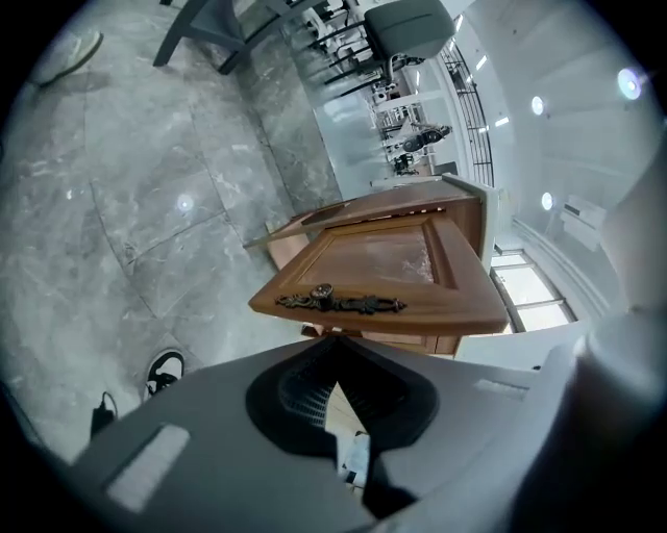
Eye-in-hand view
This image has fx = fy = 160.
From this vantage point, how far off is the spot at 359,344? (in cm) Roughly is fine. Approximately 9 centimetres.
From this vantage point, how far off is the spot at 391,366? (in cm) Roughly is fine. Approximately 7 centimetres.
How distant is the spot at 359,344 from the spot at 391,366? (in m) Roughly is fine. That's roughly 0.03 metres.
